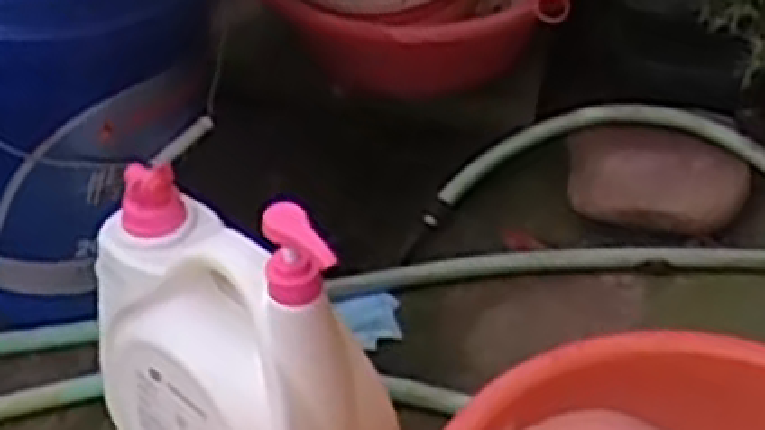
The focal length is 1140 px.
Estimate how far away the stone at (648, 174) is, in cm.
112.3
